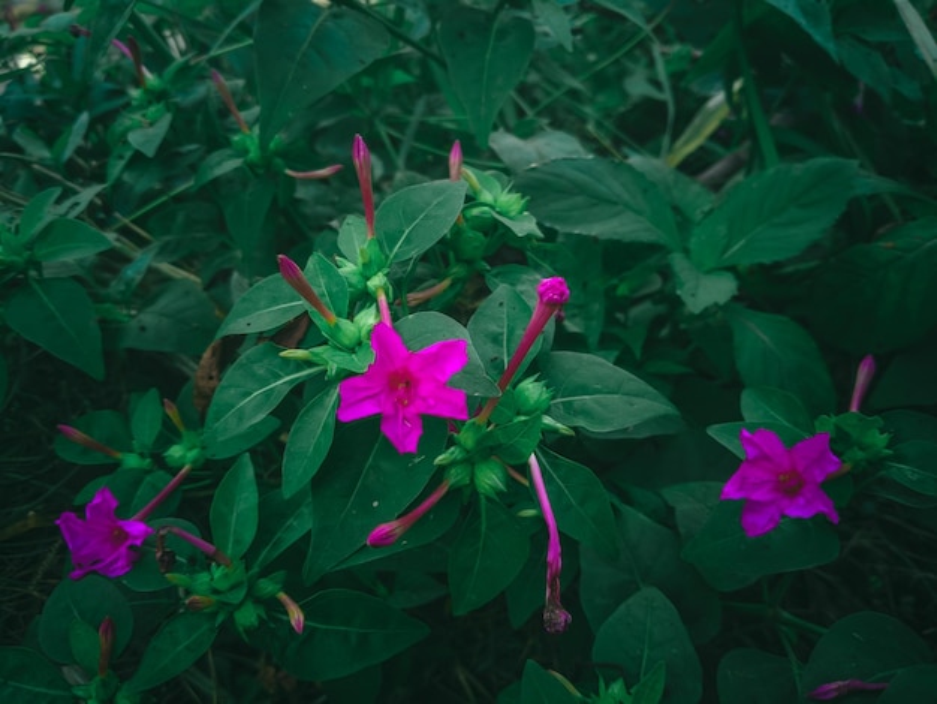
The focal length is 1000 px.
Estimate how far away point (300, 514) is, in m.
0.261
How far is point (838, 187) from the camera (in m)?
0.298
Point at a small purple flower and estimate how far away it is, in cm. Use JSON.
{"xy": [782, 480], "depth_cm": 24.4}
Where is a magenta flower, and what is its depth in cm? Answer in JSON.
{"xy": [406, 387], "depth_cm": 20.5}
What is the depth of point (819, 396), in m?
0.294
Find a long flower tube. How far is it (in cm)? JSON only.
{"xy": [553, 556], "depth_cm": 22.2}
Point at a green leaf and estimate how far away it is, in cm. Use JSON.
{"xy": [774, 214], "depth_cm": 30.5}
